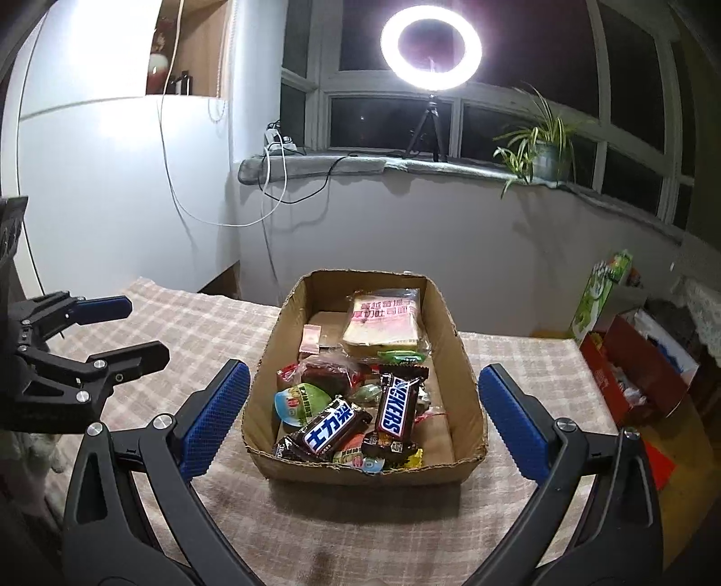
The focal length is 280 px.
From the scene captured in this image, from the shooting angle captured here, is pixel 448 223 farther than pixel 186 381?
Yes

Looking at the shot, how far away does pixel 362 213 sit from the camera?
692mm

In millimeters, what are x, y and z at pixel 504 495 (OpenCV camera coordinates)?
(114, 168, 152)

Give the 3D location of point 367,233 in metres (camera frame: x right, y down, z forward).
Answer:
(0.014, -0.133, 0.713)

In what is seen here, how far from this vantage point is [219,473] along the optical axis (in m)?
0.166

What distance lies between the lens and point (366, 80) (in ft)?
3.635

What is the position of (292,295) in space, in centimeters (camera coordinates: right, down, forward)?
(-7.8, 1.2, 30.6)

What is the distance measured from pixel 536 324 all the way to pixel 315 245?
27.67 inches

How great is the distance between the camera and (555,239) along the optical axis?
60.6cm

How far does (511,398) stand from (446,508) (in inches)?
5.80

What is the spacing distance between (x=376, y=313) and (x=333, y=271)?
0.086 m

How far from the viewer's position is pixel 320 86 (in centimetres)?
114.6

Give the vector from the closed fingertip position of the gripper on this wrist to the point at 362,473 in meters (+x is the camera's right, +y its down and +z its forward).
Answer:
(-0.001, 0.073, 0.006)

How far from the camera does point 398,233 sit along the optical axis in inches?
27.39

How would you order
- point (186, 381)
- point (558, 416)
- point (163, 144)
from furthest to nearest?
1. point (163, 144)
2. point (186, 381)
3. point (558, 416)

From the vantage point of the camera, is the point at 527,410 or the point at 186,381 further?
the point at 186,381

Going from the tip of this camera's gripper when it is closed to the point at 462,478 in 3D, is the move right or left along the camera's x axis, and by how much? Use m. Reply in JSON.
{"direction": "right", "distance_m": 0.071}

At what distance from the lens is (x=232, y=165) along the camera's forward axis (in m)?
0.694

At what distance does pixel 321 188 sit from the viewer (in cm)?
68.3

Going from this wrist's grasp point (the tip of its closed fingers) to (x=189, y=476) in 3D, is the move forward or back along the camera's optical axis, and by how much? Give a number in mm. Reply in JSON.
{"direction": "back", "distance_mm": 77}

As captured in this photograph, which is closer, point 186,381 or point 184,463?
point 184,463

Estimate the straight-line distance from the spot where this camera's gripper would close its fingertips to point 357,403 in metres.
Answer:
0.117

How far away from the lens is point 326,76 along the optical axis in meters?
1.117

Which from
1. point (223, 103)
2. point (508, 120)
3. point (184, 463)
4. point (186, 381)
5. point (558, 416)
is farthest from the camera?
point (508, 120)

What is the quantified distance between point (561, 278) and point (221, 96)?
3.616 ft

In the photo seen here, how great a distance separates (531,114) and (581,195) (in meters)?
0.834

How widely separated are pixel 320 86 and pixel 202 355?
1.396 m
